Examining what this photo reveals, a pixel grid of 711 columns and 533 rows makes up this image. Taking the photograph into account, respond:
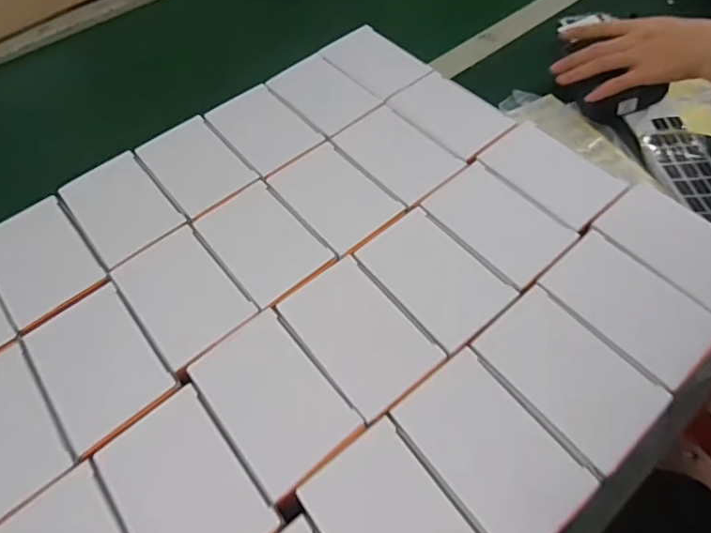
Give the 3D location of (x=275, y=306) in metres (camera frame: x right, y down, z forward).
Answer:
(-0.052, 0.023, 0.373)

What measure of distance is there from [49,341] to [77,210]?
113mm

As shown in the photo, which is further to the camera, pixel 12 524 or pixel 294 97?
pixel 294 97

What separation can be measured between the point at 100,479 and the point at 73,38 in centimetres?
69.8

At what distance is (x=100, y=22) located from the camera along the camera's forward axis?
31.19 inches

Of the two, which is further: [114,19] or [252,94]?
[114,19]

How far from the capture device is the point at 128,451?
1.093ft

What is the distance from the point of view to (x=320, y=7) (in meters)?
0.99

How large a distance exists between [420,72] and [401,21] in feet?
2.87

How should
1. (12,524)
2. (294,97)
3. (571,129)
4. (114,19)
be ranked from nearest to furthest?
(12,524)
(294,97)
(571,129)
(114,19)

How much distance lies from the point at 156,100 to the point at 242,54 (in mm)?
173

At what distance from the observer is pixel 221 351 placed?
361 mm

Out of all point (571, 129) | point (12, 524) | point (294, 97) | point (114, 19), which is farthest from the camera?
point (114, 19)

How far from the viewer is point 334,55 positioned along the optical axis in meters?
0.51

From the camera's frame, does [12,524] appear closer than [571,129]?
Yes

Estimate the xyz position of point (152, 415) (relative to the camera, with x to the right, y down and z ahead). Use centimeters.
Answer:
(-11.8, 8.4, 34.3)

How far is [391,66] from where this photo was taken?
0.50 m

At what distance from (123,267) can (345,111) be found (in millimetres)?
216

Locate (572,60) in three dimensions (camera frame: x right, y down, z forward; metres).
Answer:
(0.228, -0.219, 0.558)

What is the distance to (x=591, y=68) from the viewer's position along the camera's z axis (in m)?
0.55

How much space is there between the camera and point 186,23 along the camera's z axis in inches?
34.36

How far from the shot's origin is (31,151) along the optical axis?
2.677 ft
